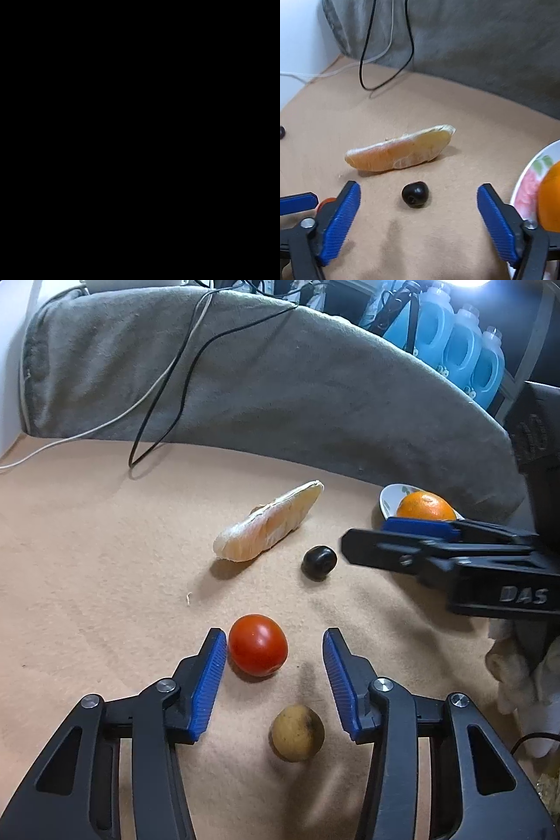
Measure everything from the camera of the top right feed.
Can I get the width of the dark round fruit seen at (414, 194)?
About 2.4 cm.

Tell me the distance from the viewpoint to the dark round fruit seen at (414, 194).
Looks like 15.8 cm.

